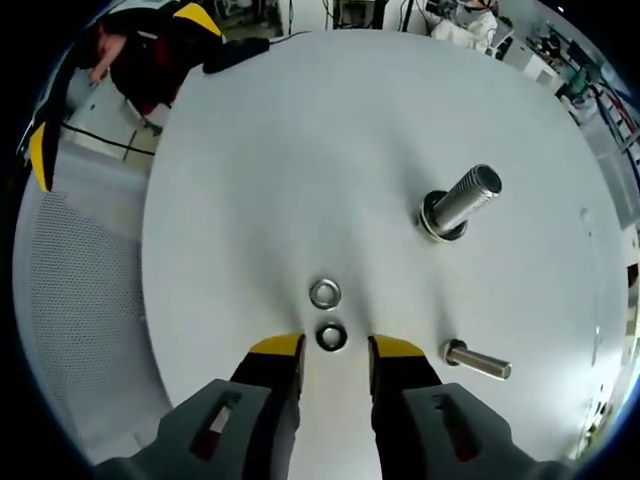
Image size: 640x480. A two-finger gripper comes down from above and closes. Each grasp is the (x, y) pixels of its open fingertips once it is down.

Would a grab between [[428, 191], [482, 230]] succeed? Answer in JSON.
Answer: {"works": true}

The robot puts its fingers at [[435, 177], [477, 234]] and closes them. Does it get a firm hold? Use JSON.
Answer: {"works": true}

